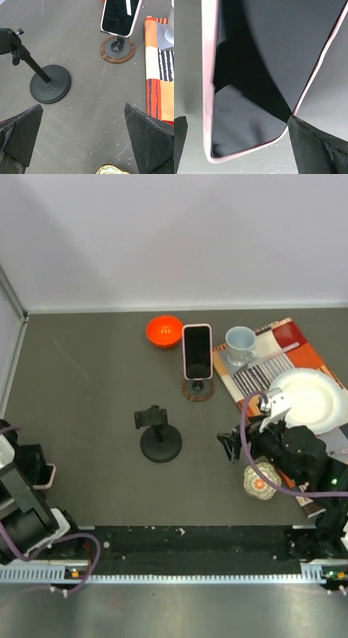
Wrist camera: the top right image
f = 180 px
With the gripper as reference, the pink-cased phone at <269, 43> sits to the right.
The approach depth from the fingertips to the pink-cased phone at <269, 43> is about 15mm.
